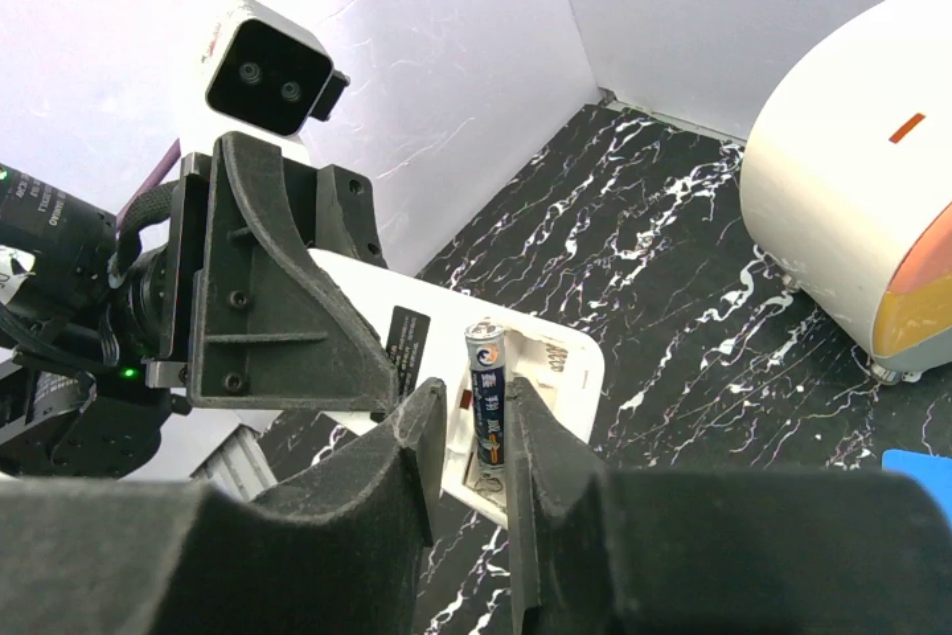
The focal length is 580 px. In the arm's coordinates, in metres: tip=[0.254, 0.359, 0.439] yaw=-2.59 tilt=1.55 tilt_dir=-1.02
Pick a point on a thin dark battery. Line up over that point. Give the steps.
Thin dark battery: pixel (483, 334)
Going straight down, the gripper lands at: (483, 404)
Error right in the picture ≈ 0.009 m
Error up in the picture ≈ 0.009 m
Picture right, in the arm's axes = (cos(yaw), sin(yaw)) = (cos(-2.59), sin(-2.59)) = (-0.852, -0.524)
Picture up, in the arm's axes = (-sin(yaw), cos(yaw)) = (0.524, -0.852)
Move = error right × picture right + error up × picture up = 0.009 × (-0.852, -0.524) + 0.009 × (0.524, -0.852) = (-0.003, -0.012) m
Target = tip + move = (0.254, 0.359) + (-0.003, -0.012) = (0.251, 0.347) m
Length of the move = √((-0.003)² + (-0.012)²) = 0.012 m
Lined up already (within 0.02 m)? 0.012 < 0.02, so yes
